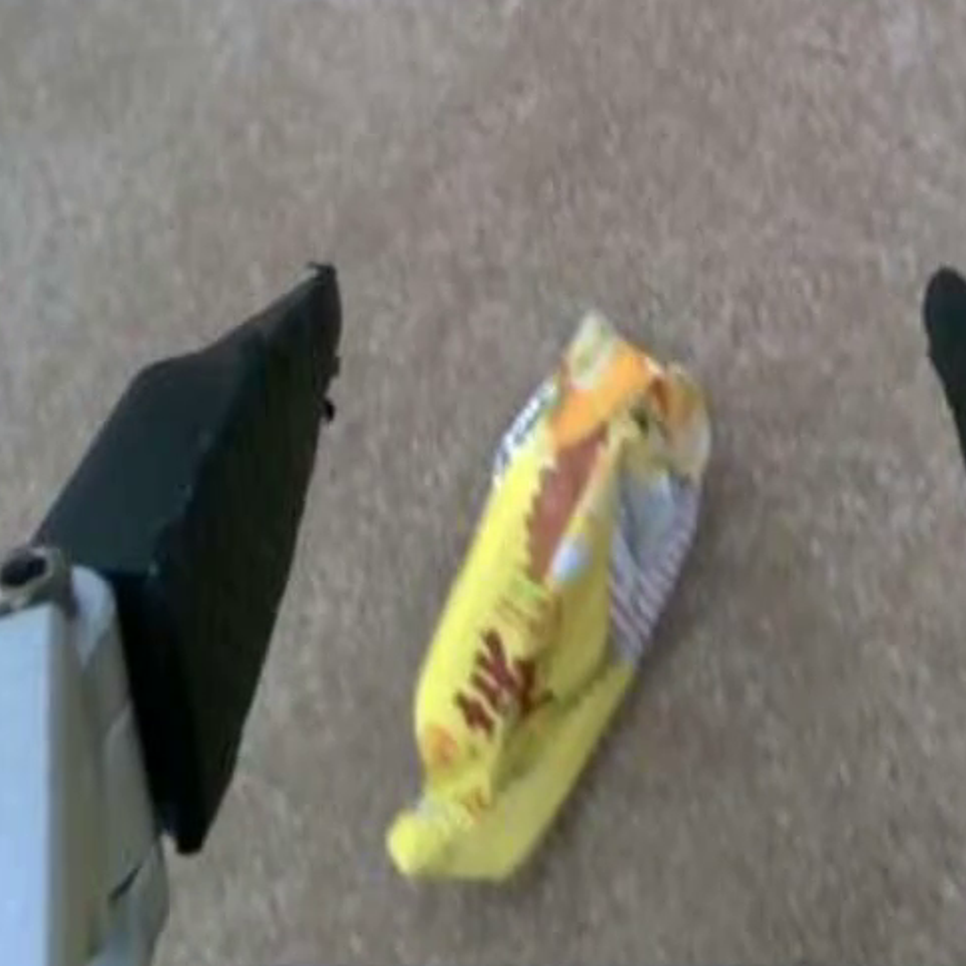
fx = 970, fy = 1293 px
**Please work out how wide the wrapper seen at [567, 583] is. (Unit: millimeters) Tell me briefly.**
In reality, the wrapper seen at [567, 583] is 49 mm wide.

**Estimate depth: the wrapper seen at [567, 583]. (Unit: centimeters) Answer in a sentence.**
The camera sees the wrapper seen at [567, 583] at a depth of 20.8 cm.

